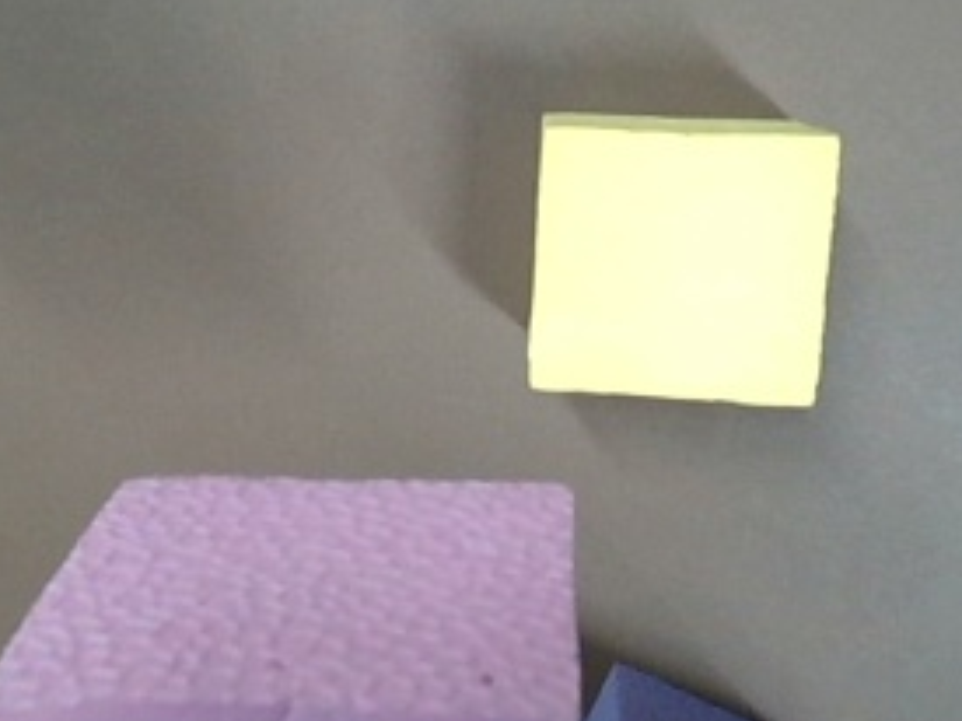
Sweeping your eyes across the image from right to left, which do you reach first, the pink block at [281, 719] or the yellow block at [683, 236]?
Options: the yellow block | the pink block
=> the yellow block
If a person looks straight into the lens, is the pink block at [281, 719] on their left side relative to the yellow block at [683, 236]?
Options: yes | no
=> no
